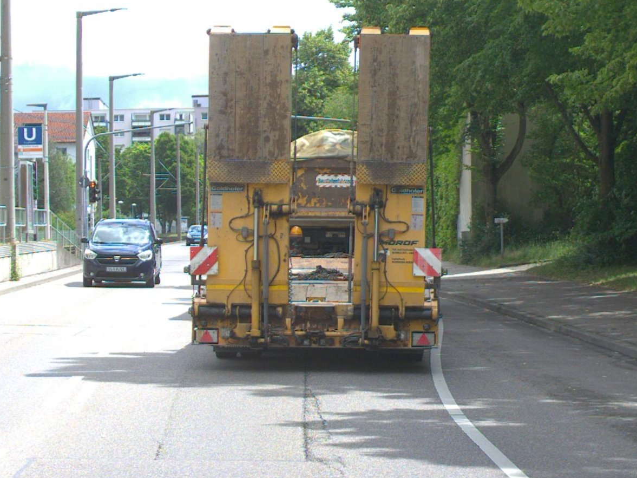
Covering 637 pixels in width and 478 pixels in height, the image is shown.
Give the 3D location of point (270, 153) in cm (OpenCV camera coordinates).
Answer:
(-47, -84, 1828)

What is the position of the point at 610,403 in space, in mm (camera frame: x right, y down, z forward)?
(2546, 1423, 16223)

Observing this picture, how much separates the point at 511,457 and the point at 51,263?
37.8 m

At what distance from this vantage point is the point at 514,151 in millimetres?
61515

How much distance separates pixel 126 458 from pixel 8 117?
2892 cm

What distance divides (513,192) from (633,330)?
36738mm

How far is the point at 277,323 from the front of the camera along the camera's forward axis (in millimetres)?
18441

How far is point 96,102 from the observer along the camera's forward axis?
71.4 m

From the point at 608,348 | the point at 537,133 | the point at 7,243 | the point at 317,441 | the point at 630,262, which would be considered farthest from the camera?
the point at 537,133

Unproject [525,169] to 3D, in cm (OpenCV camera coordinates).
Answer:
(688, -230, 6167)

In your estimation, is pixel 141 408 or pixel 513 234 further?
pixel 513 234

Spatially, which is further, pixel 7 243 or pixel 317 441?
pixel 7 243

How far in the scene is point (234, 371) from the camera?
18.9 meters

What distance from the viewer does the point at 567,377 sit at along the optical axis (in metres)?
18.8

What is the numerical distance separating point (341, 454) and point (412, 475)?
1.01m

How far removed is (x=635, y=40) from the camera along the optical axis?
23.9 meters

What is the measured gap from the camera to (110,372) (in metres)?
18.6

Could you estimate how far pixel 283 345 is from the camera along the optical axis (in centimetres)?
1846

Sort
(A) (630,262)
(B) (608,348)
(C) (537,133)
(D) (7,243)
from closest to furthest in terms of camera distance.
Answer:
(B) (608,348)
(D) (7,243)
(A) (630,262)
(C) (537,133)

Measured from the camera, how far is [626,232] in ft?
148

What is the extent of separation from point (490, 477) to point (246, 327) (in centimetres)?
750

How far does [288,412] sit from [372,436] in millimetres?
1735

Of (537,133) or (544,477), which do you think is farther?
(537,133)
